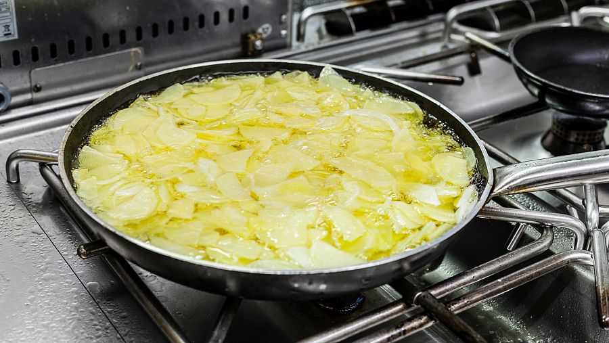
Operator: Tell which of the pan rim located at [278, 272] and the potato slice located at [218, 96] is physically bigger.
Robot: pan rim
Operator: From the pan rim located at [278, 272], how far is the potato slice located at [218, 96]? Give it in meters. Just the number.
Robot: 0.294
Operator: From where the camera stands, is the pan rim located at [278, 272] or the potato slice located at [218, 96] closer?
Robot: pan rim
